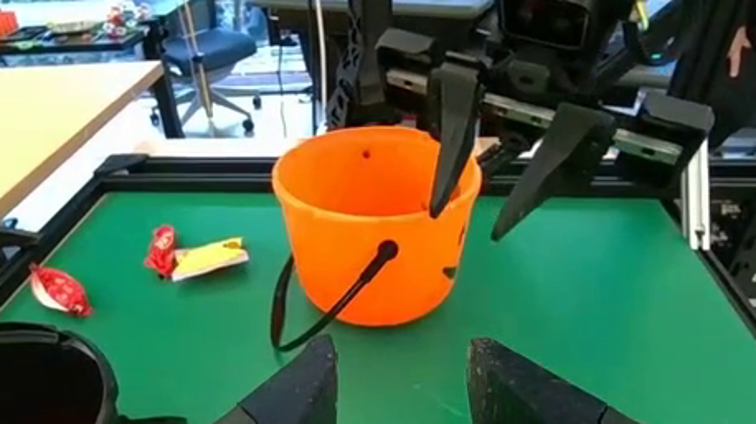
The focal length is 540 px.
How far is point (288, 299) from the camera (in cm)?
53.5
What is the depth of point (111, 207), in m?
0.702
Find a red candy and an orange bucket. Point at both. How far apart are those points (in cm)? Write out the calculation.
Red candy: pixel (58, 291), depth ≈ 53.7 cm
Orange bucket: pixel (355, 175), depth ≈ 54.9 cm
Offset in the image plane ≈ 32.3 cm
Depth offset = 54.9 − 53.7 = 1.2 cm
Straight-line distance = √(offset in the image plane² + depth offset²) = √(32.3² + 1.2²) = 32.3 cm
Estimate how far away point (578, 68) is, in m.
0.288
